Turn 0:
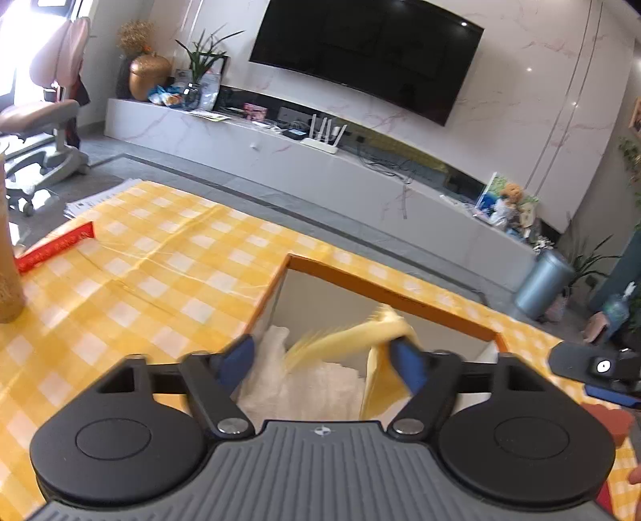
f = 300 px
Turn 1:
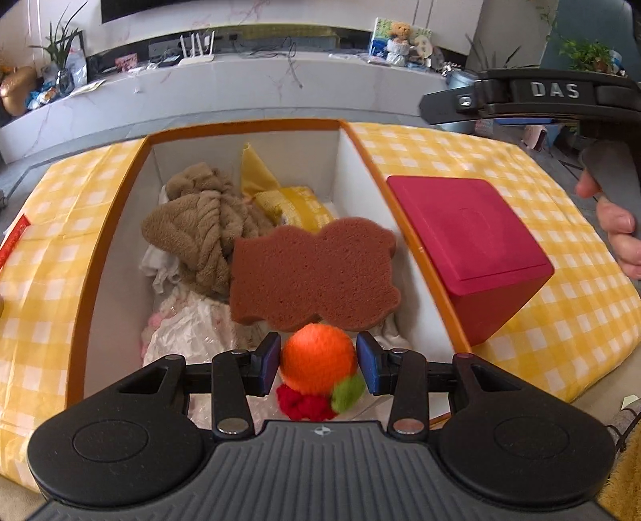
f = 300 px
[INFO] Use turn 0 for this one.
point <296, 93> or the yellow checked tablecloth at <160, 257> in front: The yellow checked tablecloth at <160, 257>
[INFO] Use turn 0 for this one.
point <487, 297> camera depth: 5 ft
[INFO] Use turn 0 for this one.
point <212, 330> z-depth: 1 ft
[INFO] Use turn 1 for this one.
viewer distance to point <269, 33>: 4 ft
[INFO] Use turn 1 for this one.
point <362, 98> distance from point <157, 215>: 5 ft
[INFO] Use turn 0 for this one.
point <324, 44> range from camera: 4 ft
